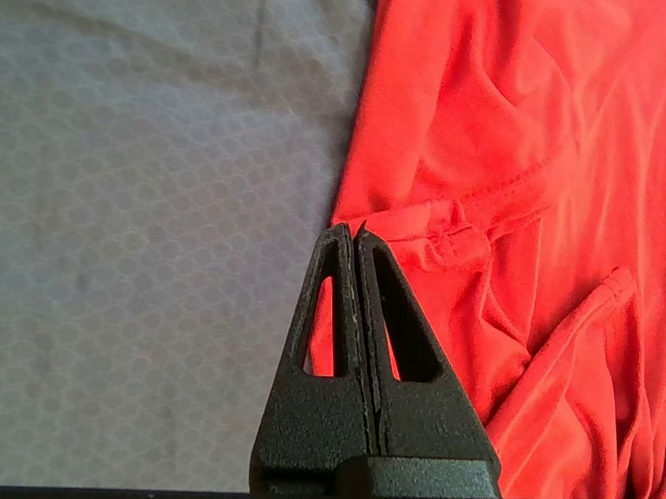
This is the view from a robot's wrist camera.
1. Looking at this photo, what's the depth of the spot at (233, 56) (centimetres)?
16.9 centimetres
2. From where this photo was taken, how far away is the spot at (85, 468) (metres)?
0.157 metres
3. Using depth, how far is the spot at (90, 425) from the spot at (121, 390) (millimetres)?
16 millimetres
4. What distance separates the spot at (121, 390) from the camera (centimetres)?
15.8 centimetres
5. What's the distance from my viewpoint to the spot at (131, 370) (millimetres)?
158 millimetres
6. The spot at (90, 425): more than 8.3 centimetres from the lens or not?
yep
